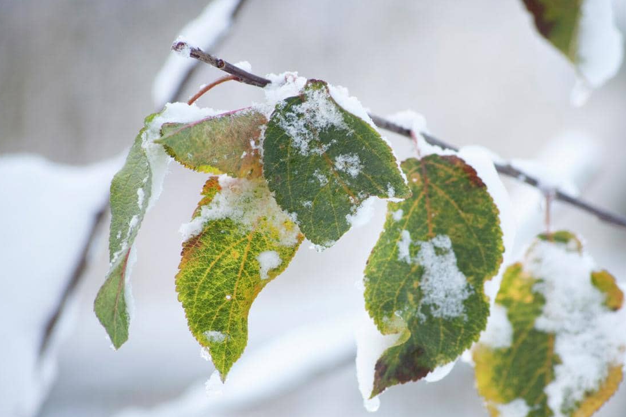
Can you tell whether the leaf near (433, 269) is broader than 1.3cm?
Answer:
Yes.
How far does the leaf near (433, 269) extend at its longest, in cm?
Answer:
I make the leaf near (433, 269) about 5.3cm.
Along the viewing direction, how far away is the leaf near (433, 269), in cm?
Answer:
The depth is 14.0cm.
